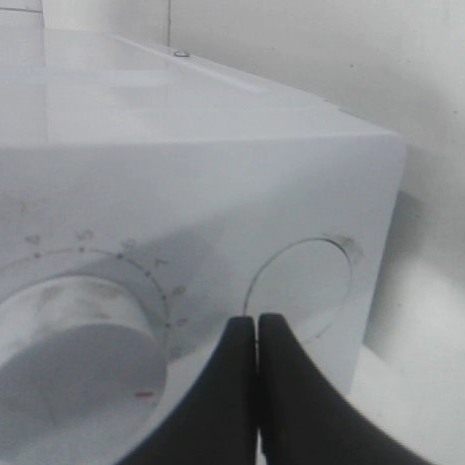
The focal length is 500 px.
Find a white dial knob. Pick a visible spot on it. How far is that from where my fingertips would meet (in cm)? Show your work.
Where the fingertips would meet: at (245, 352), depth ≈ 12.0 cm
White dial knob: at (65, 372), depth ≈ 9.5 cm
Ahead = object depth - fingertip depth = 9.5 - 12.0 = -2.5 cm
Right of the fingertips ≈ -3.4 cm
Down from the fingertips ≈ -0.3 cm
Total distance = √(ahead² + right² + down²) = √((-2.5)² + (-3.4)² + (-0.3)²) = 4.2 cm
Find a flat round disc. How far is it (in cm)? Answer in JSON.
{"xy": [300, 291], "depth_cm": 13.7}
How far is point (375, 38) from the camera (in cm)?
16.7
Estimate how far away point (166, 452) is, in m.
0.065
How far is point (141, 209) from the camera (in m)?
0.106
